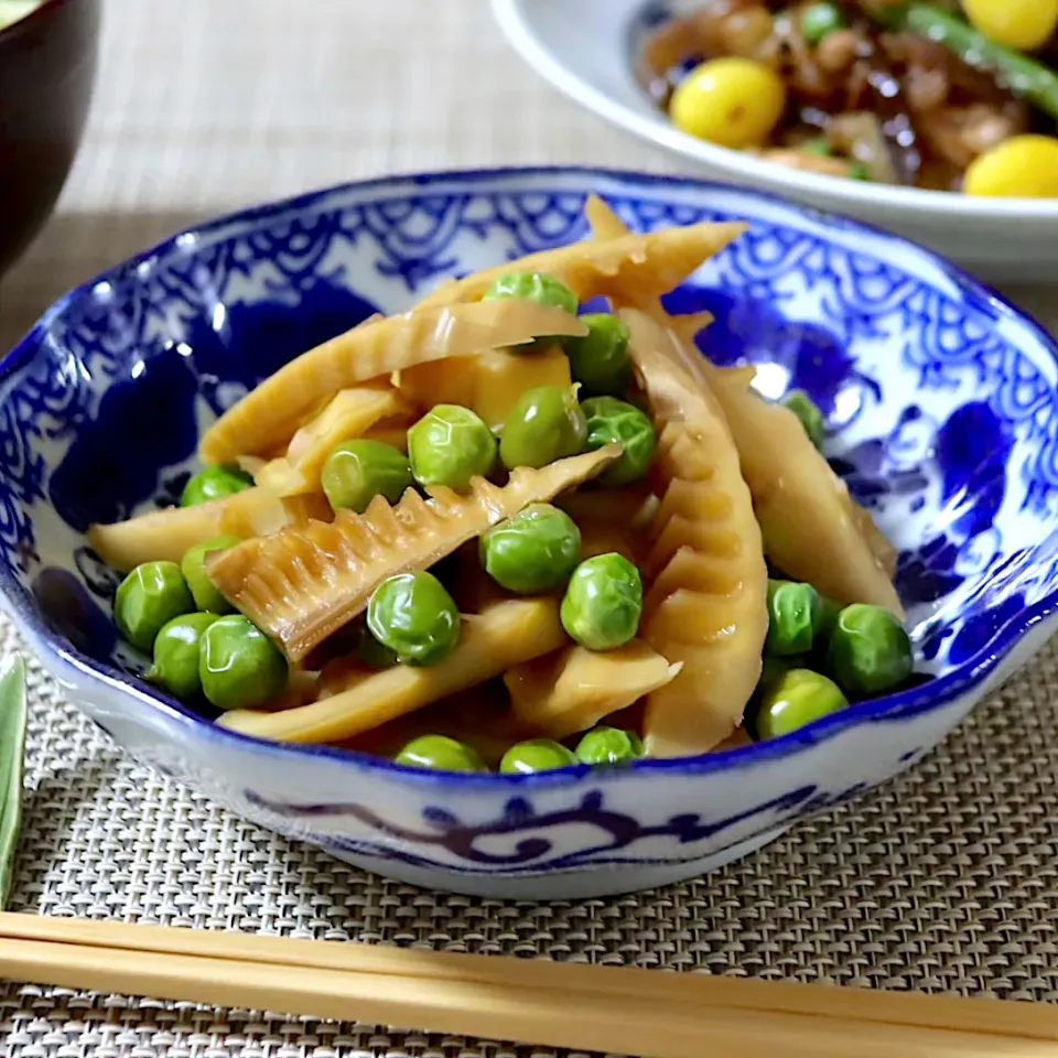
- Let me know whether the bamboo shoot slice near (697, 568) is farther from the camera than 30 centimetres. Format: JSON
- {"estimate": false}
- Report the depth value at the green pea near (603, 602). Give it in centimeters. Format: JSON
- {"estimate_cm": 17.9}
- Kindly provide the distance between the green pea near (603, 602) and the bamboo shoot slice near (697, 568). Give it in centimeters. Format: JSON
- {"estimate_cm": 1.5}
